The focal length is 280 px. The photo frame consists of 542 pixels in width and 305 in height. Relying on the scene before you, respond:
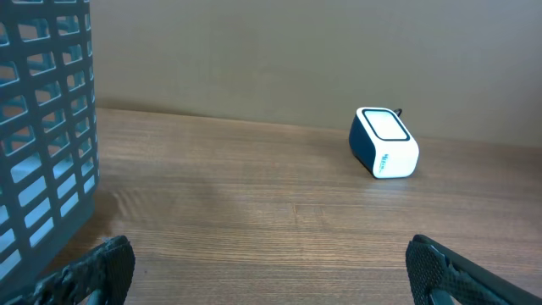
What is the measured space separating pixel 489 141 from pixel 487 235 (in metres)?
0.423

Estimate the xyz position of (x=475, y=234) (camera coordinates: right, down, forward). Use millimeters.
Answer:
(284, 113, 379)

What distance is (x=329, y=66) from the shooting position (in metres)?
0.573

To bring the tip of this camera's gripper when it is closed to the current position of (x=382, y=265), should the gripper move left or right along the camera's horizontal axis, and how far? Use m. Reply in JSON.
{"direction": "right", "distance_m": 0.127}

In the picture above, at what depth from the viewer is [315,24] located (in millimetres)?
530

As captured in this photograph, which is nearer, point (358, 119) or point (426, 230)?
point (426, 230)

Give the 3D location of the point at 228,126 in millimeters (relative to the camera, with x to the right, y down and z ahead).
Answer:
(-92, -56, 580)

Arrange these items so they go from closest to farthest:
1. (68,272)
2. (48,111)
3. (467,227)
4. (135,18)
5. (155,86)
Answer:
(68,272)
(48,111)
(467,227)
(135,18)
(155,86)

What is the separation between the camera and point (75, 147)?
0.843 feet

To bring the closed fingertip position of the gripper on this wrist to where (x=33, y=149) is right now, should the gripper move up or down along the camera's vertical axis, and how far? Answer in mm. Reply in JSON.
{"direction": "up", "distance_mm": 36}

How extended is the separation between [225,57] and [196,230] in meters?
0.367

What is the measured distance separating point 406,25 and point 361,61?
0.106 m

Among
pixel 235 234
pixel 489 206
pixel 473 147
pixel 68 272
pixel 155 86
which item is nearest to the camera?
pixel 68 272

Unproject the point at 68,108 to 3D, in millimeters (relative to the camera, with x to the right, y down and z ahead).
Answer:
(-176, -39, 235)

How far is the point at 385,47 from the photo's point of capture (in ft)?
1.833

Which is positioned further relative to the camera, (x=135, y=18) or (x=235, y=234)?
(x=135, y=18)

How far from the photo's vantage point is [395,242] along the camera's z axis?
0.346 metres

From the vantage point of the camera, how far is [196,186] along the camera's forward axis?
0.394 meters

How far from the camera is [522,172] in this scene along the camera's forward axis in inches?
22.44

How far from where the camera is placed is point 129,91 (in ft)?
1.914

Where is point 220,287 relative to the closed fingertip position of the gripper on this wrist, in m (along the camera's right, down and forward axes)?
(-0.048, 0.096, 0.168)

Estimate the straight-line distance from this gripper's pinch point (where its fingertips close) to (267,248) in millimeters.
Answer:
229

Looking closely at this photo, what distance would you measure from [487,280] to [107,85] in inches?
26.35

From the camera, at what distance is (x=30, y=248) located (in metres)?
0.222

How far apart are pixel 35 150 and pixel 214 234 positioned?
0.615ft

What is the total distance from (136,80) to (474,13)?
0.690 metres

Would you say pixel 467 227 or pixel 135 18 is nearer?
pixel 467 227
